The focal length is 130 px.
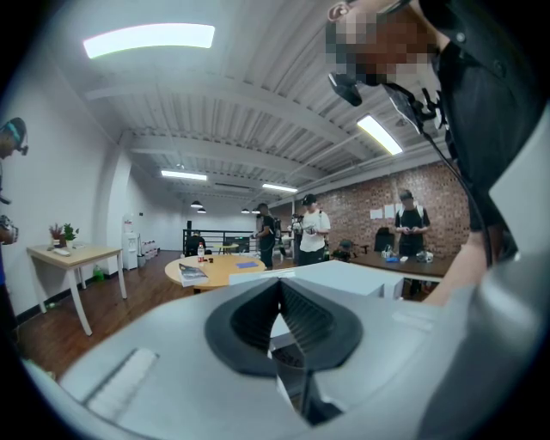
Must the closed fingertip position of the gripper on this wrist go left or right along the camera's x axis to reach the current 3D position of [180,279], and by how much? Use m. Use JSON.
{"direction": "left", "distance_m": 0.681}

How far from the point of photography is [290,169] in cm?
328.9

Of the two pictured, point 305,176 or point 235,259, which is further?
point 305,176

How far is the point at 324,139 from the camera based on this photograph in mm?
2415

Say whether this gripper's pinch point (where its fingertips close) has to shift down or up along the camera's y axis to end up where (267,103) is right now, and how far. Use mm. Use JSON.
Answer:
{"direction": "up", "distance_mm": 1471}

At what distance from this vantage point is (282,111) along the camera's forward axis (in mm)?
1456

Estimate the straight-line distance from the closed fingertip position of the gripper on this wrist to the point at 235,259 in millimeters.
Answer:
1622

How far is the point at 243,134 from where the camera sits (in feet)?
7.559

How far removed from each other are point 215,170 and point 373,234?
15.901ft

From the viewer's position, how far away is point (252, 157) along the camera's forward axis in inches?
111.75

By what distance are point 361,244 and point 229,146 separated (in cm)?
394.5

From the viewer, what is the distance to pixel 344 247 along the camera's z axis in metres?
3.272

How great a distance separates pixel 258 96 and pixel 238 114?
667 millimetres

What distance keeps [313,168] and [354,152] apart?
4.983 ft

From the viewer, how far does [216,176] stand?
4156mm

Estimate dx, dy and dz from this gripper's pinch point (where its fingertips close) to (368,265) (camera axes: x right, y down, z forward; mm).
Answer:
(950, 465, 1023)

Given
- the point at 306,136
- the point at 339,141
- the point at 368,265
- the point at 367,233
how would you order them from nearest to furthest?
1. the point at 368,265
2. the point at 339,141
3. the point at 306,136
4. the point at 367,233

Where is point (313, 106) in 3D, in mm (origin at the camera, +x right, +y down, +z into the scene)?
(575, -1665, 1611)

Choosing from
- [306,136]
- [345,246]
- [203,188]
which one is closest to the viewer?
[306,136]

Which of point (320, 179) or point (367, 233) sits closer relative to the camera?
point (367, 233)

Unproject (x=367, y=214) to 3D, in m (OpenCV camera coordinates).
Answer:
(2.272, -0.020, 2.837)

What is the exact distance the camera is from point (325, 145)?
8.610 feet

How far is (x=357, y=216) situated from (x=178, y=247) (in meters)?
6.290

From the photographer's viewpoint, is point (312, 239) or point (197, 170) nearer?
point (312, 239)

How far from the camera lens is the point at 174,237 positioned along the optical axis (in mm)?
4340

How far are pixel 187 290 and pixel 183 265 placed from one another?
1.431 metres

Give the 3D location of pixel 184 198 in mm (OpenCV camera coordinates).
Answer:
(-3595, -642, 4479)
